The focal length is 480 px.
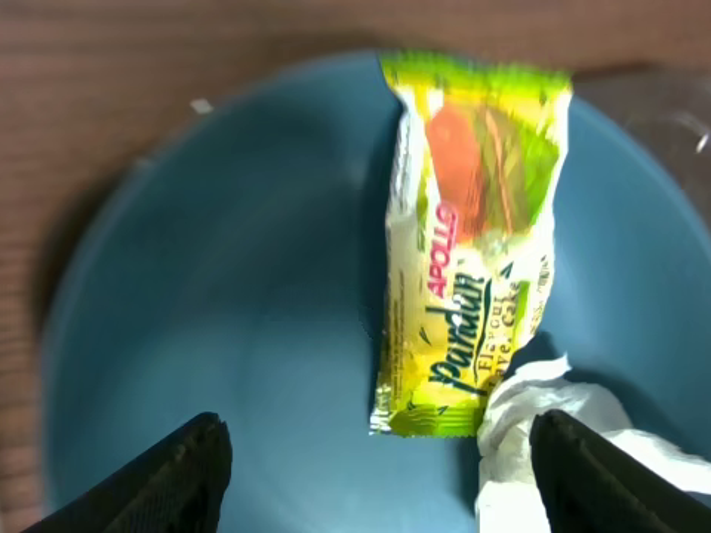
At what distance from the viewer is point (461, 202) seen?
150 millimetres

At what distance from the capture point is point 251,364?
167 millimetres

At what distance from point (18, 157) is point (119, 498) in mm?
158

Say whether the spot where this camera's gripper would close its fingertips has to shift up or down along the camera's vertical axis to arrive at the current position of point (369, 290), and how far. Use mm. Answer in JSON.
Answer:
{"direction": "up", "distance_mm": 25}

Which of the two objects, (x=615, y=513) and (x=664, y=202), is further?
(x=664, y=202)

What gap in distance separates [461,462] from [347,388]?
0.163ft

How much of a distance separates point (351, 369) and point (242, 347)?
3.9 centimetres

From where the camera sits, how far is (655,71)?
212 millimetres

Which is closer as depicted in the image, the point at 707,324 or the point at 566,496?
the point at 566,496

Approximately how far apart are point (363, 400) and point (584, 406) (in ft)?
0.252

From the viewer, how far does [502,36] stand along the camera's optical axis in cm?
20.7

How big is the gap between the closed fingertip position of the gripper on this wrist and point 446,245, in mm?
75

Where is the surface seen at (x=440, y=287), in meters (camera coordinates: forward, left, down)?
(0.156, -0.028, 0.007)

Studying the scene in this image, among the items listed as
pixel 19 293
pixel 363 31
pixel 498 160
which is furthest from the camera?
pixel 363 31

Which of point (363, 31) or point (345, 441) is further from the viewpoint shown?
point (363, 31)

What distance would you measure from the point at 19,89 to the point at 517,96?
0.174m

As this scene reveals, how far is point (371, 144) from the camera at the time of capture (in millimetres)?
165

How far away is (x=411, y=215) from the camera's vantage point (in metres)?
0.152

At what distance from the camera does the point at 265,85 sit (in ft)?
0.467

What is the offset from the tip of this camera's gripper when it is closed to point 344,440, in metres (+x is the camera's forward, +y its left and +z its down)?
(0.074, 0.007, 0.027)

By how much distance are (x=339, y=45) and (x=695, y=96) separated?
16.4 cm

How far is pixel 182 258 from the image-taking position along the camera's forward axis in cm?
15.3

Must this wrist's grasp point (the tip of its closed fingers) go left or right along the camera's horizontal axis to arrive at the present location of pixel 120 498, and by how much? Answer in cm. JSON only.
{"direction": "left", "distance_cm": 3.3}

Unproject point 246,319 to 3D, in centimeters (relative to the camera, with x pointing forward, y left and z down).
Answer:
(16.8, 3.7, 1.8)

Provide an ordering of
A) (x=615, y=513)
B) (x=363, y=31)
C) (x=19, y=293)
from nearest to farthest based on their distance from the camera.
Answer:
(x=615, y=513) → (x=19, y=293) → (x=363, y=31)

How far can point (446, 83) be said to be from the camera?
0.140 metres

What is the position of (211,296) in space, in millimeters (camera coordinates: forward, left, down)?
(162, 48, 10)
